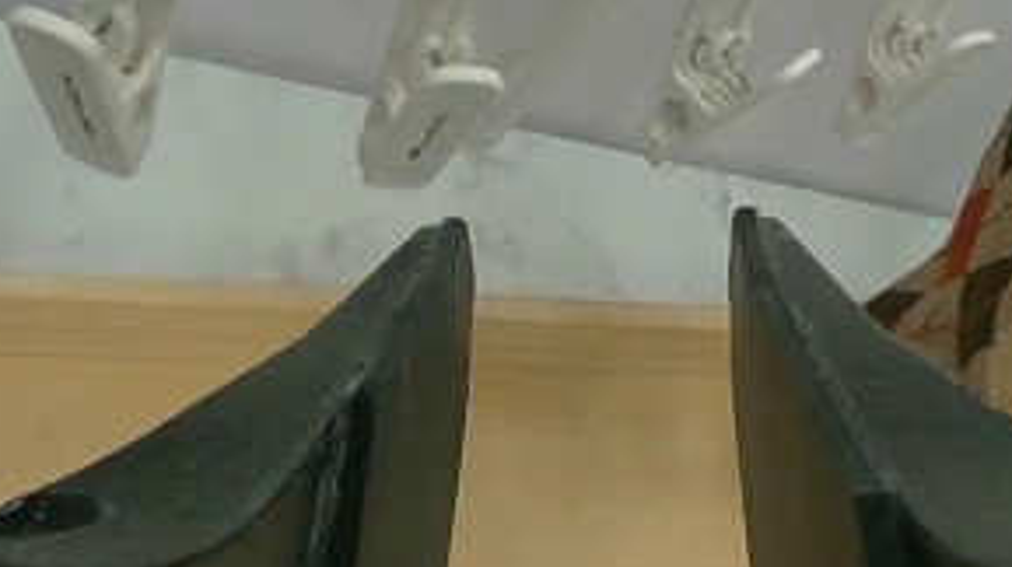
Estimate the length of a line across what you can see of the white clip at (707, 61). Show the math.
Physical size ≈ 2.4 cm
Edge pixels: (684, 24), (739, 113)
Size in the image = √((739 − 684)² + (113 − 24)²) = 105 px
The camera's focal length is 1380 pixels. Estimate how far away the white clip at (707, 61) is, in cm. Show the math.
Depth = focal length × physical size ÷ size in the image = 1380 × 2.4 ÷ 105 = 31.5 cm
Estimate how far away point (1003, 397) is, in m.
0.63
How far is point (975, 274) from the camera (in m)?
0.51
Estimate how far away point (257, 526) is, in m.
0.07
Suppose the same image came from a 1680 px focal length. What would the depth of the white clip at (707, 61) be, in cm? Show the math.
Depth = focal length × physical size ÷ size in the image = 1680 × 2.4 ÷ 105 = 38.4 cm
